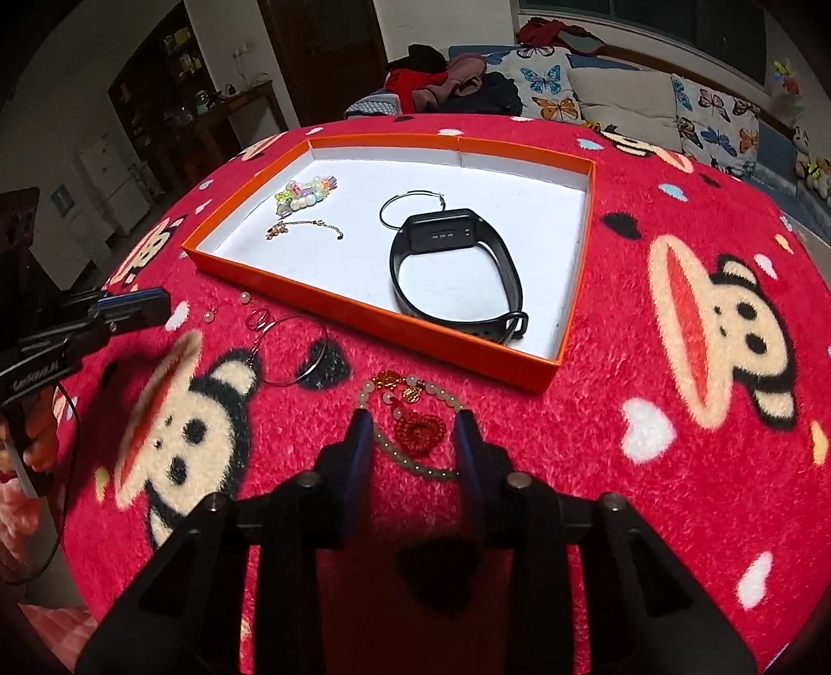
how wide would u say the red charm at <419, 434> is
0.8in
